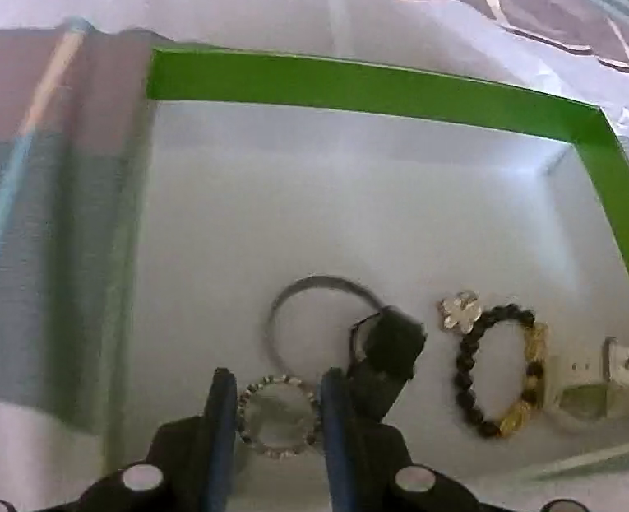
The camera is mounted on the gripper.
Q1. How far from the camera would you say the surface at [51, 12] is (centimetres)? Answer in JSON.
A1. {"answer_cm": 33.8}

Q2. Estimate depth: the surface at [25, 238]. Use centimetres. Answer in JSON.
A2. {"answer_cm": 23.7}

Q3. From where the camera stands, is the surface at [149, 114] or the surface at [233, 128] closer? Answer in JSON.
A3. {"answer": "surface at [149, 114]"}

